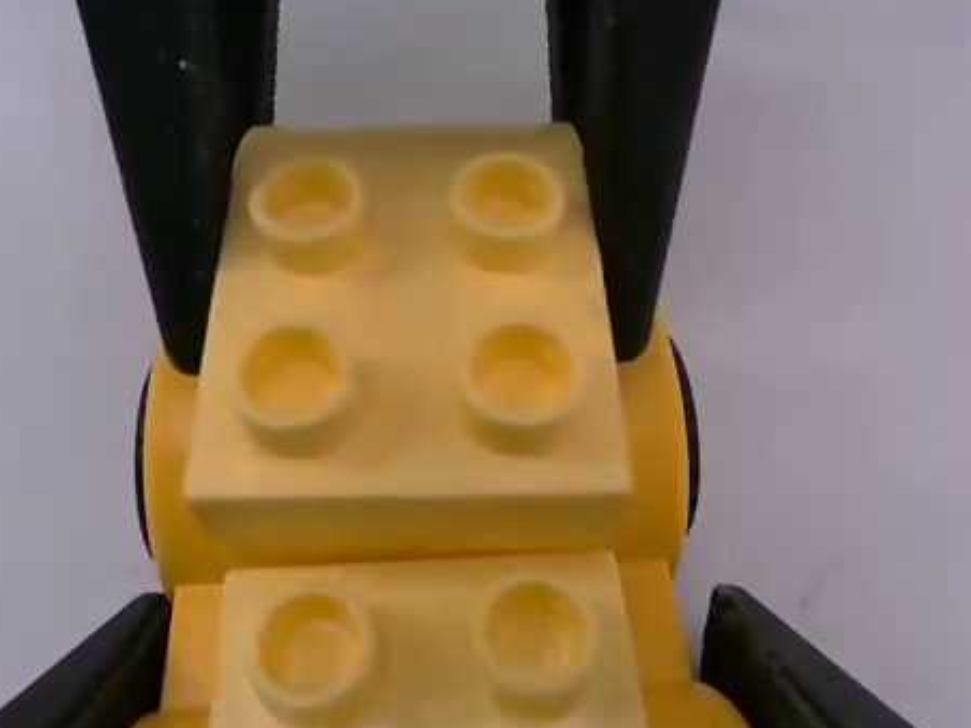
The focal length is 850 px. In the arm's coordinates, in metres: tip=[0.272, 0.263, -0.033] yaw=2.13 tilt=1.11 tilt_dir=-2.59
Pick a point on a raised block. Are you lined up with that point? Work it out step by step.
Raised block: pixel (407, 301)
Going straight down, the gripper lands at: (440, 640)
Gap right in the picture ~ -0.003 m
Gap up in the picture ~ 0.015 m
Picture right, in the arm's axes = (cos(yaw), sin(yaw)) = (cos(2.13), sin(2.13)) = (-0.531, 0.848)
Picture up, in the arm's axes = (-sin(yaw), cos(yaw)) = (-0.848, -0.531)
Move = gap right * picture right + gap up * picture up = -0.003 * (-0.531, 0.848) + 0.015 * (-0.848, -0.531) = (-0.011, -0.011) m
Goal = tip + move = (0.272, 0.263) + (-0.011, -0.011) = (0.261, 0.252) m
Distance to move = sqrt((-0.011)**2 + (-0.011)**2) = 0.016 m
Lined up (within 0.02 m)? 0.016 < 0.02, so yes
